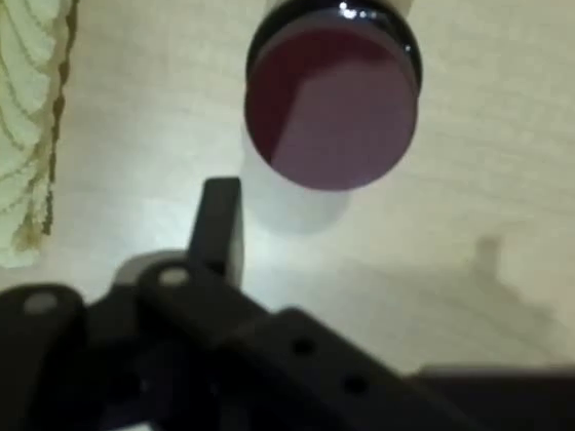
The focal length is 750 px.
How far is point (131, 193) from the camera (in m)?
0.279
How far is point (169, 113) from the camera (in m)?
0.269
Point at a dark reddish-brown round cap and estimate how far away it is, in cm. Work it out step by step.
Pixel: (333, 80)
Endpoints: (245, 94), (416, 109)
Span in the image = √((416 - 245)² + (109 - 94)²) = 172 px
Real span ≈ 3.8 cm
Distance from the camera = focal length × real span / span in the image = 750 × 3.8 / 172 = 16.6 cm
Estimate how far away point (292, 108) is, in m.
0.168
